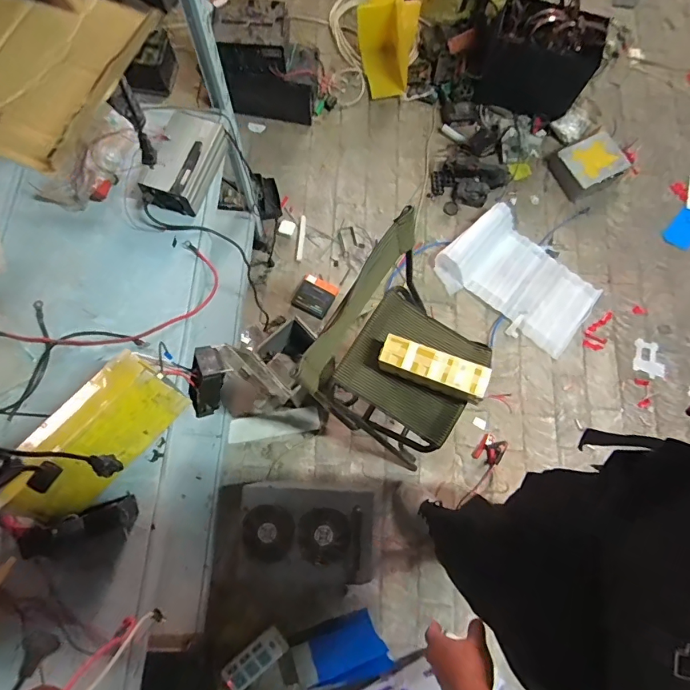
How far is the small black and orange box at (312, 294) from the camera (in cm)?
151.4
